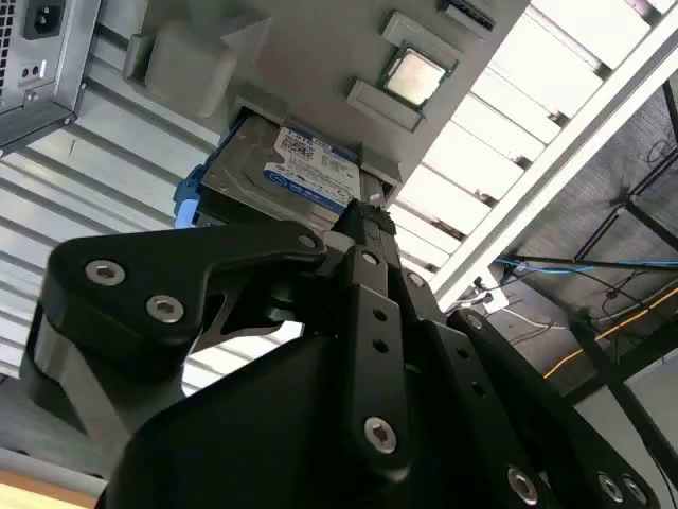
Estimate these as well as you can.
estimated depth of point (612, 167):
1185 millimetres
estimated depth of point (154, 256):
82 millimetres
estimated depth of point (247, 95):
279 millimetres
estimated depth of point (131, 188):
353 millimetres
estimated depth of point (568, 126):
318 millimetres
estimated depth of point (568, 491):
77 millimetres
